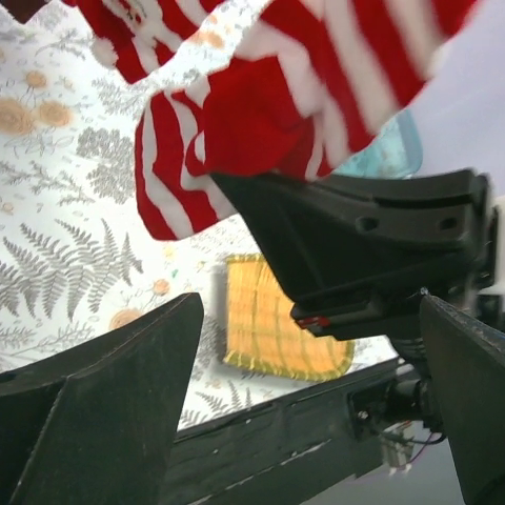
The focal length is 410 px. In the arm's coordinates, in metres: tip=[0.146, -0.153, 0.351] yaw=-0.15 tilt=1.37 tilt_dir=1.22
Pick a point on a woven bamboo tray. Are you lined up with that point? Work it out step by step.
Woven bamboo tray: at (266, 342)
Spot straight below the gripper: (54, 378)
Gap right in the picture: about 0.218 m
Gap up in the picture: about 0.062 m
Picture right, in the arm's axes = (cos(yaw), sin(yaw)) = (cos(-0.15), sin(-0.15)) = (0.989, -0.149)
Picture up, in the arm's axes = (-sin(yaw), cos(yaw)) = (0.149, 0.989)
Move = gap right * picture right + gap up * picture up = 0.218 * (0.989, -0.149) + 0.062 * (0.149, 0.989) = (0.225, 0.029) m
Goal = tip + move = (0.146, -0.153) + (0.225, 0.029) = (0.371, -0.124) m
Length of the move = sqrt(0.225^2 + 0.029^2) = 0.227 m
Lined up (within 0.02 m)? 0.227 >= 0.02, so no
